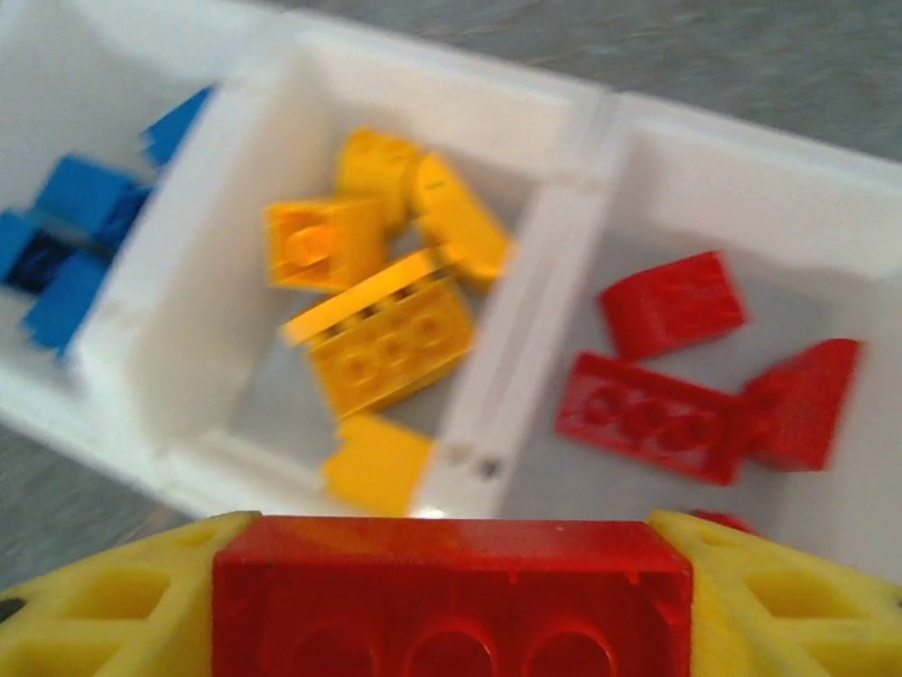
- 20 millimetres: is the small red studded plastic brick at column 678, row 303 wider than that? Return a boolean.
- True
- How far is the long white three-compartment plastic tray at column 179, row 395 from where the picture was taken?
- It's about 0.198 metres away.
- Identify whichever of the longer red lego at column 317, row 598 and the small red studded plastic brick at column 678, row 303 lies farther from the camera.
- That's the small red studded plastic brick.
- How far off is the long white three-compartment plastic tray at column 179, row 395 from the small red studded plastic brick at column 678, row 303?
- Approximately 0.189 metres.
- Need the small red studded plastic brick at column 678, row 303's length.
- That's around 0.048 metres.
